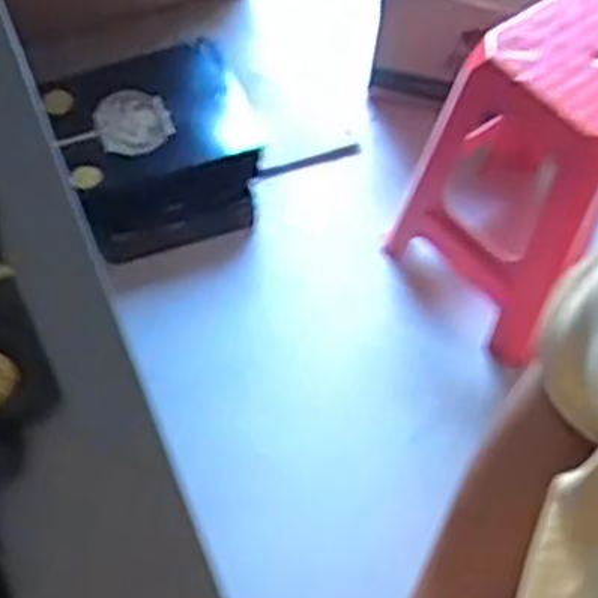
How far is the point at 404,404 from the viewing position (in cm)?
157.4

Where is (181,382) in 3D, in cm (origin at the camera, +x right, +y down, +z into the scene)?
(-21.3, 15.1, 161.6)

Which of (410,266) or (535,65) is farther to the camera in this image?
(410,266)

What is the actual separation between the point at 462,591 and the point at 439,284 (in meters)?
1.19

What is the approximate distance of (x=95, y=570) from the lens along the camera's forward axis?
590 mm

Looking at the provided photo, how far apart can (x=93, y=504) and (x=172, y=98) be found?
1.19 m

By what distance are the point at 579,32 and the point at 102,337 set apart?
952mm

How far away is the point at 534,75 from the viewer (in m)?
1.32

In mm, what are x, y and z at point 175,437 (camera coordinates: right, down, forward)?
(-225, 252, 1614)

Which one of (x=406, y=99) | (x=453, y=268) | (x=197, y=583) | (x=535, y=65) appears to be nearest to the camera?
(x=197, y=583)

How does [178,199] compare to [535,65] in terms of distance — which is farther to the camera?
[178,199]

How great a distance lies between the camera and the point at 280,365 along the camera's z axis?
1.64 meters

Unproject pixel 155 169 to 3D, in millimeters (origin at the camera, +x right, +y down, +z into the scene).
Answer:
(-250, -219, 1611)

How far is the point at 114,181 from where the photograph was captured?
160.2cm

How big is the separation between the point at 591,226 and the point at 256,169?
595mm

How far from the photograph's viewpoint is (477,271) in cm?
148.7

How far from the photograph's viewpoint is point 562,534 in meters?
0.25

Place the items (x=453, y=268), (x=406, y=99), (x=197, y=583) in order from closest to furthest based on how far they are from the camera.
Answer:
(x=197, y=583)
(x=453, y=268)
(x=406, y=99)

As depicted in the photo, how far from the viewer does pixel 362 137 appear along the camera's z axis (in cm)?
177.9

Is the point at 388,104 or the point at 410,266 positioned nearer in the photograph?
the point at 410,266

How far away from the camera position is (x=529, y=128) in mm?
1453

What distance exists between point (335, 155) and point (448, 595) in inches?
55.25

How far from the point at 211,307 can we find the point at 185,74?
430mm
